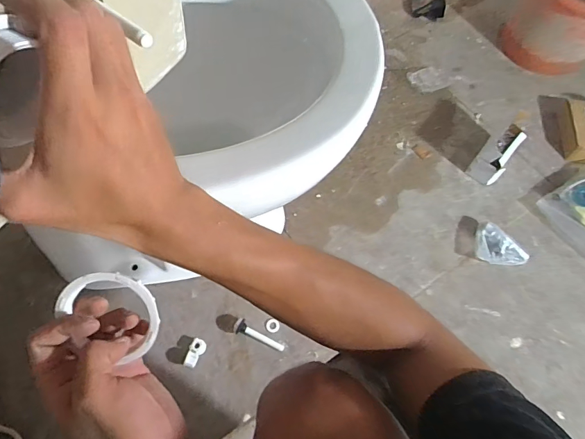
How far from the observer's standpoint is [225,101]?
0.560m

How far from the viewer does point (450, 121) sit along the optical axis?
0.855m

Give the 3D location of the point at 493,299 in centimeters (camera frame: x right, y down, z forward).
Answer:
(34.1, 13.5, 68.3)

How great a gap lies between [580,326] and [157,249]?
720mm

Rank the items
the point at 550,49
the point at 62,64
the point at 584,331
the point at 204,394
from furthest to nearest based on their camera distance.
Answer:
the point at 550,49
the point at 584,331
the point at 204,394
the point at 62,64

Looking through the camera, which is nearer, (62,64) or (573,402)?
(62,64)

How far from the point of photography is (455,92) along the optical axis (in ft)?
2.992

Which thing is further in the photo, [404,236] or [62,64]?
[404,236]

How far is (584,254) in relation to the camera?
0.737 m

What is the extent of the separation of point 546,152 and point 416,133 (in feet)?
0.896

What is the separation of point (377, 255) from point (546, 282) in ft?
0.990

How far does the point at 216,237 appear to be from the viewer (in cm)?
26.8

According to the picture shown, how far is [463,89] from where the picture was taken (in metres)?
0.897

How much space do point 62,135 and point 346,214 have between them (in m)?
0.585

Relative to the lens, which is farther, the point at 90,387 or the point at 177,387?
the point at 177,387

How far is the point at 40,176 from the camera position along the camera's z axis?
0.682 ft

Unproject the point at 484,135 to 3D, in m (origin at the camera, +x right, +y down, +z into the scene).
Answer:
(0.395, -0.173, 0.827)

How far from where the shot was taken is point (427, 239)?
729mm

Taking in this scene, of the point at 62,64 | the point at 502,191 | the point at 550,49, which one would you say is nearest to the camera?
the point at 62,64

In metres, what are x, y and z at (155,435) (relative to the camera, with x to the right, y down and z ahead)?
(-0.089, 0.140, 0.262)

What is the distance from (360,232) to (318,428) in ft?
1.508

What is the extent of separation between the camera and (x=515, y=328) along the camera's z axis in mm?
671

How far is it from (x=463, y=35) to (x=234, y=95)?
2.334 feet
